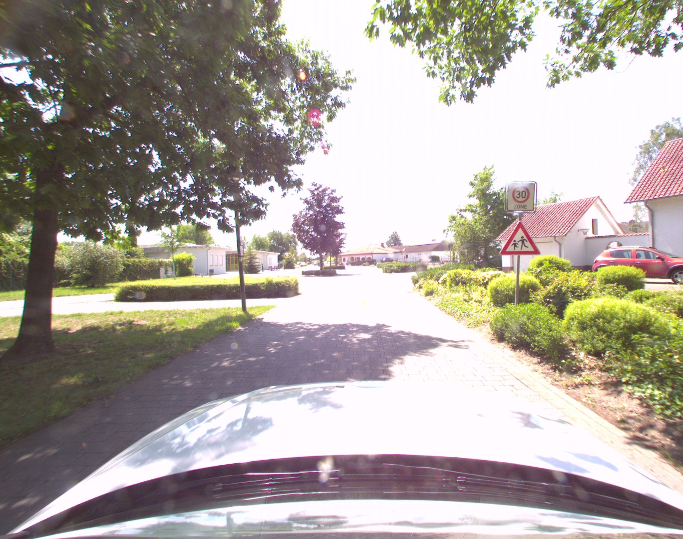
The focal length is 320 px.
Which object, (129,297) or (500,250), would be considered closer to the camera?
(500,250)

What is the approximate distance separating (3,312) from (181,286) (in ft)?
16.1

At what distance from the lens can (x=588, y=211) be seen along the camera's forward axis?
66.7 feet

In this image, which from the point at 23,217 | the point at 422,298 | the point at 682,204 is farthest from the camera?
the point at 682,204

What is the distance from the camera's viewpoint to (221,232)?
8.29 m

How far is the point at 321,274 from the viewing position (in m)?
34.6

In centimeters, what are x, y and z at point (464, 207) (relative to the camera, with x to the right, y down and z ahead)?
(1139, -572, 2894)

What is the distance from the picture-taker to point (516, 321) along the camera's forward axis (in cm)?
500

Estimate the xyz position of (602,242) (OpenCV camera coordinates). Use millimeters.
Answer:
(16611, -1693, 19484)

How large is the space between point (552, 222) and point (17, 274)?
3155 cm

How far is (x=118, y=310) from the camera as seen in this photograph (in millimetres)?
10205

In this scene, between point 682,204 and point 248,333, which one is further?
point 682,204

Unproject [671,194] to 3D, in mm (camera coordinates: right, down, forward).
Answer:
(17374, -3918, 15895)

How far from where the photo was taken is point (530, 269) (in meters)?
10.1

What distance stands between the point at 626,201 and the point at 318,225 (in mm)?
25646

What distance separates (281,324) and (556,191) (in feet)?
114

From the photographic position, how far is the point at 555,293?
254 inches

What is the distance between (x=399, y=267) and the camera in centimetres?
3407

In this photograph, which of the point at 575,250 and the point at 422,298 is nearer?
the point at 422,298

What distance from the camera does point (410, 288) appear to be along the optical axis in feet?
52.1

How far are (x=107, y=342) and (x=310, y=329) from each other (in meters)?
3.84

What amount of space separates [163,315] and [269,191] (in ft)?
17.3

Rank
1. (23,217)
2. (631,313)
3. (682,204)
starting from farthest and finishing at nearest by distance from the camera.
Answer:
(682,204)
(23,217)
(631,313)
